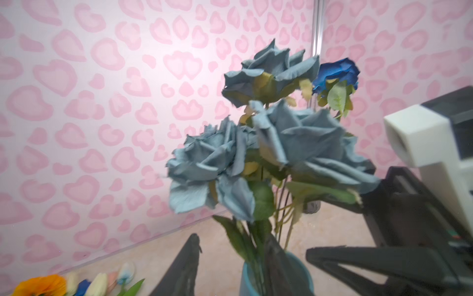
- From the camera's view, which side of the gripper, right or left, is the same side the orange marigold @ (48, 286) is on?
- left
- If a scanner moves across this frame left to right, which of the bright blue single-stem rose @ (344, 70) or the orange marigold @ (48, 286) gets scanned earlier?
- the orange marigold
